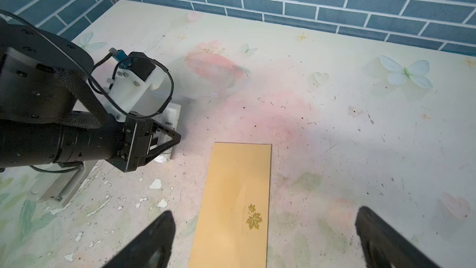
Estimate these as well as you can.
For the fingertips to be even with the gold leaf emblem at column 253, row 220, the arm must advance 12.4 cm.
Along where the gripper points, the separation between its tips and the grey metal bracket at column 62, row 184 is 16.6 cm.
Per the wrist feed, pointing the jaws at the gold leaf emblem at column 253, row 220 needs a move down.
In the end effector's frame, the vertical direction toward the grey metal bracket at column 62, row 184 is down.
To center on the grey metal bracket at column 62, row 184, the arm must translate left.
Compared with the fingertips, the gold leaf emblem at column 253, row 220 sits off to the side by 1.2 cm to the left.
